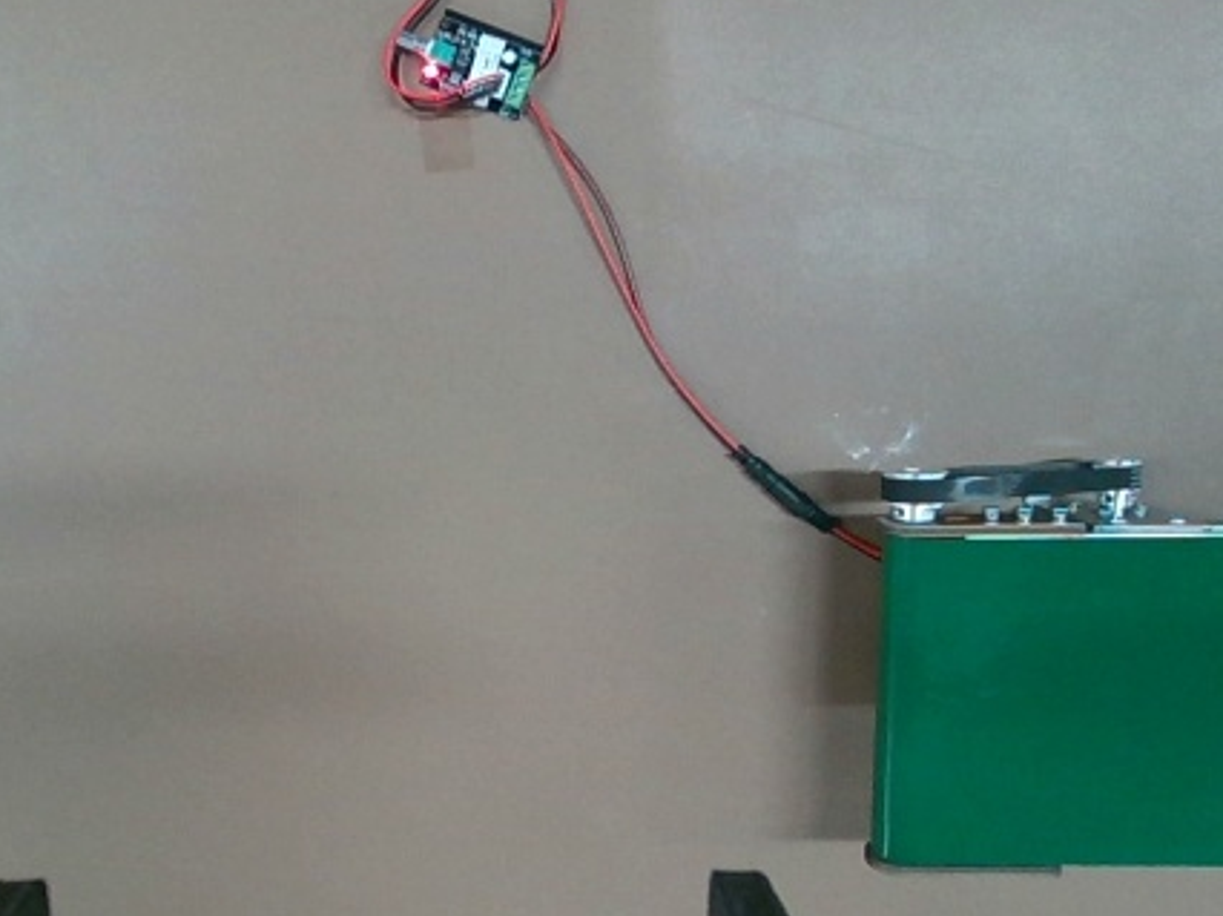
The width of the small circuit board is 3 cm.
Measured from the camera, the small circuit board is 51 cm away.
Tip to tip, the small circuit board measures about 5 cm.
